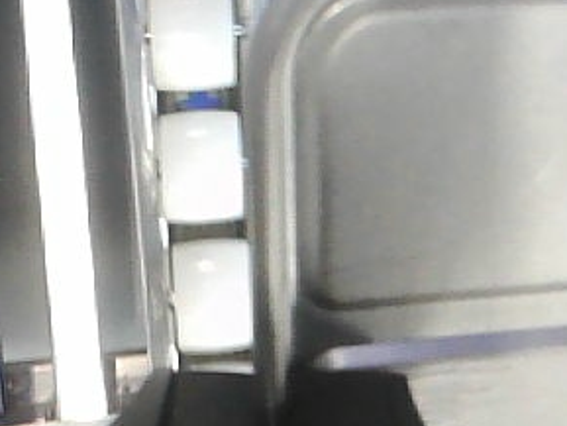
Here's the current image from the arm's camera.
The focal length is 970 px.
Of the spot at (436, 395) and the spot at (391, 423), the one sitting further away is the spot at (436, 395).
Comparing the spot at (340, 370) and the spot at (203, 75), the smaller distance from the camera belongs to the spot at (340, 370).
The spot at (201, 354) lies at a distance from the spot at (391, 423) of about 0.16 m.
